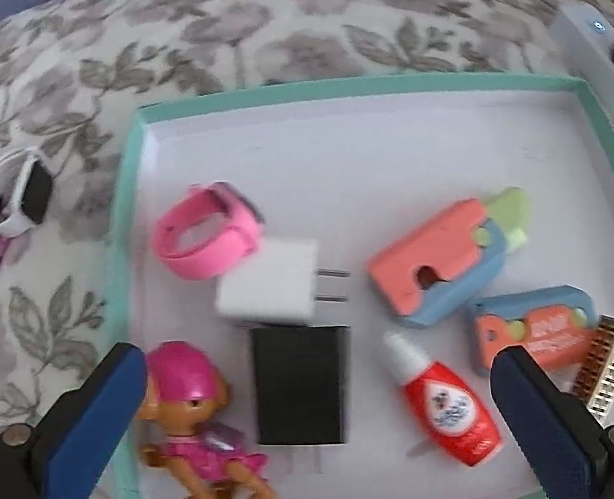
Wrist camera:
* **shallower of the surface at (96, 342) and the surface at (123, 470):** surface at (123, 470)
* **range offset the surface at (19, 249) behind the surface at (451, 395) (centimetres):** 6.1
* **distance from camera to the surface at (148, 454) (centimetres):** 16.9
